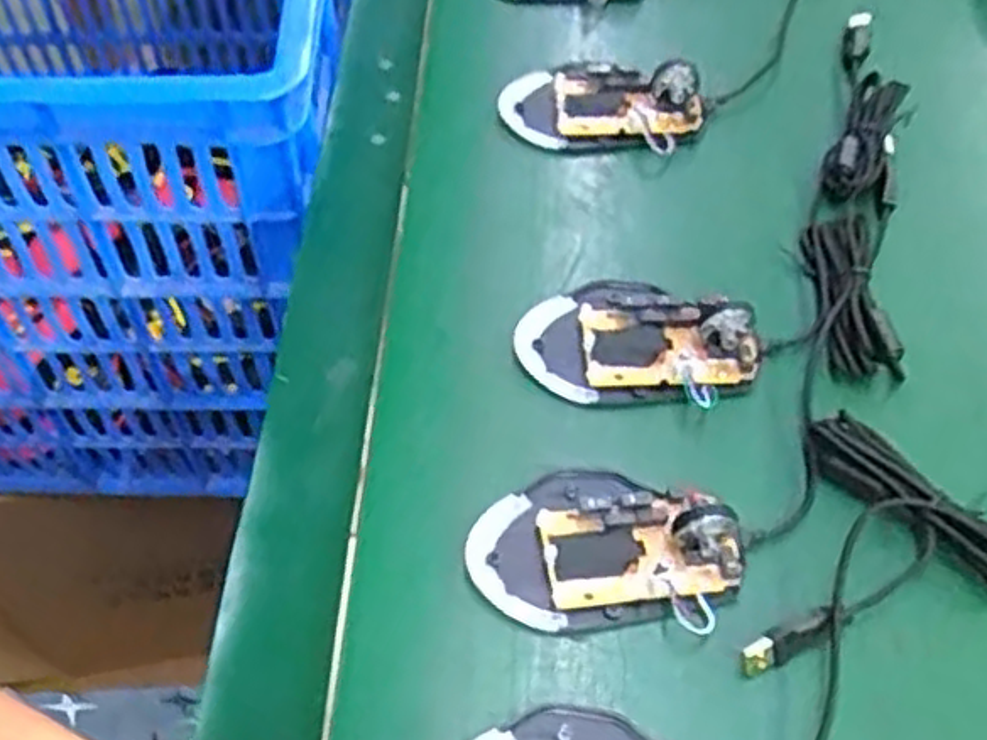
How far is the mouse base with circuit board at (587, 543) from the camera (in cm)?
41.3
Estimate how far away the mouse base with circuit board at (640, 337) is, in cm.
47.1
